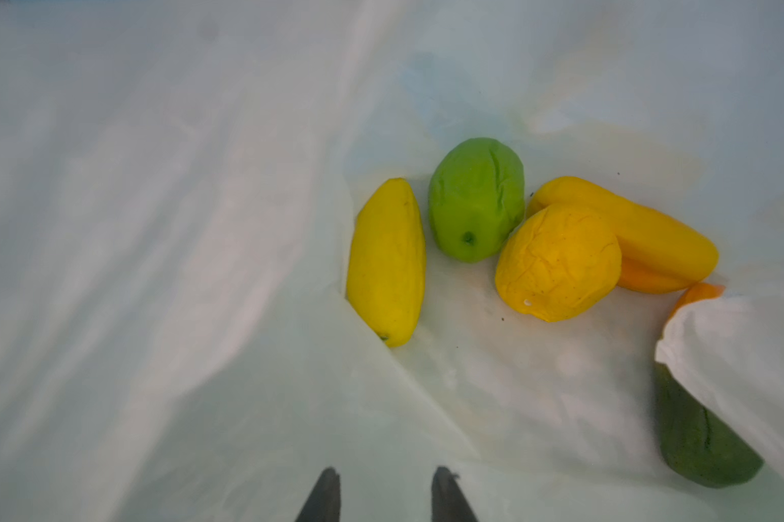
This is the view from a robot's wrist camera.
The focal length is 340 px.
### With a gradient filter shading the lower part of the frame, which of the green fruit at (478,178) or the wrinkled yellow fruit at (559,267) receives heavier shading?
The wrinkled yellow fruit

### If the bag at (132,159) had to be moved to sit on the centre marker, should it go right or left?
Right

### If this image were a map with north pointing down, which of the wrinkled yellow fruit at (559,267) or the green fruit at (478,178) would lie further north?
The wrinkled yellow fruit

